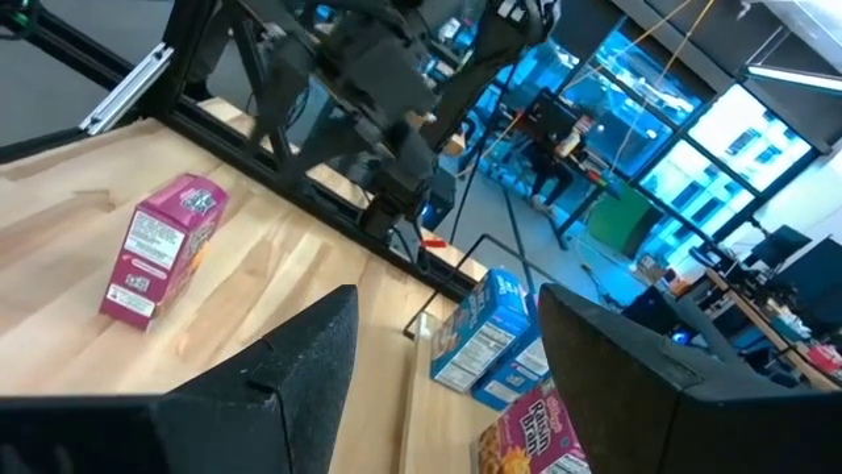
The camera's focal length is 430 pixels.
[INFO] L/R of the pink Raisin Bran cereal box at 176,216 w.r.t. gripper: left
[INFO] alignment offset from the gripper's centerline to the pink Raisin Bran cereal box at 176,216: left 0.192 metres, down 0.045 metres
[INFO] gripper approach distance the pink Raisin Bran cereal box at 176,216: 0.208 metres
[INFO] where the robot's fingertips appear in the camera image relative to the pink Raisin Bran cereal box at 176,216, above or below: below
